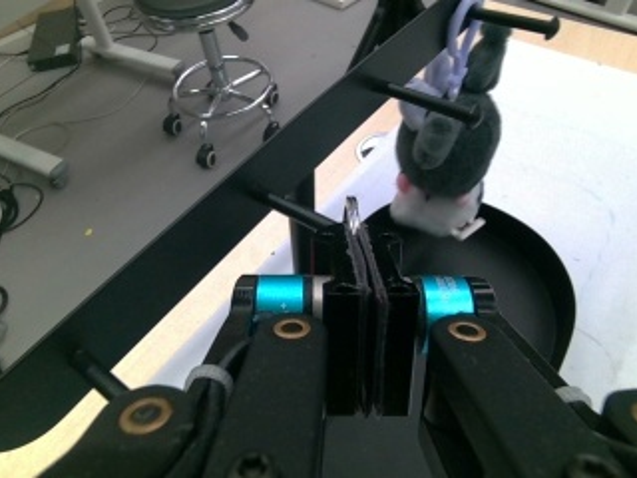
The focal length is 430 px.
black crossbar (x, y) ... <217, 226>
